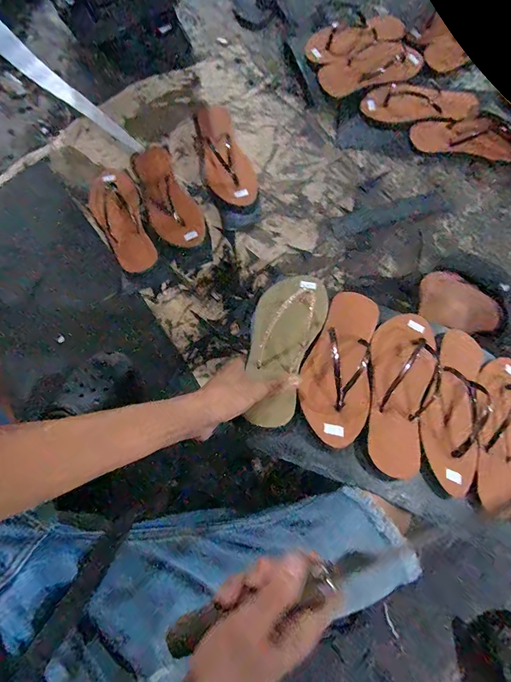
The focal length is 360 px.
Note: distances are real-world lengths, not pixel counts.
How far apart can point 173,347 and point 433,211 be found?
57.1cm

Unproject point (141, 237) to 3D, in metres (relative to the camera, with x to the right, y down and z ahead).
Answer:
(-0.215, -0.195, 0.686)

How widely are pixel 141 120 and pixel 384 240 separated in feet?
1.879

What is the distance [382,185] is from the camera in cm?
72.6

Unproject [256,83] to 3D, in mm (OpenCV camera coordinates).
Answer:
(3, -552, 777)

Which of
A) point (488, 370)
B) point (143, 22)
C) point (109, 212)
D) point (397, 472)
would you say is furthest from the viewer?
point (143, 22)

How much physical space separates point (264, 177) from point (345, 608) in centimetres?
69.6

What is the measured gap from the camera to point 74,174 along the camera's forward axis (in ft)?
2.430

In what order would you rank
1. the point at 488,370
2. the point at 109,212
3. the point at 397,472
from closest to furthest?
1. the point at 397,472
2. the point at 488,370
3. the point at 109,212

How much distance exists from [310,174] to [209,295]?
31.4 cm

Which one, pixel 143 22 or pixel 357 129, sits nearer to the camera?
pixel 357 129

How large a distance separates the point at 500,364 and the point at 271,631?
0.504m

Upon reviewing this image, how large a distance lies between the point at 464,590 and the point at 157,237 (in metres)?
0.771

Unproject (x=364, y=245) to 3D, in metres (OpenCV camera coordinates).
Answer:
(0.204, -0.178, 0.677)

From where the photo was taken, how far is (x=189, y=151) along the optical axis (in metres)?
0.743

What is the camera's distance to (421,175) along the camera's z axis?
2.403 ft

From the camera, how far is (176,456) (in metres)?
0.428

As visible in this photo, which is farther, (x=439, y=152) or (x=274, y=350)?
(x=439, y=152)

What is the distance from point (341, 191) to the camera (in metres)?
0.702

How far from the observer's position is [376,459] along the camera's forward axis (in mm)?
437

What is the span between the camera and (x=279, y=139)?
733mm

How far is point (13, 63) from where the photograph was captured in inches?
30.82

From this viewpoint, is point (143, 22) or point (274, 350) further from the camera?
point (143, 22)
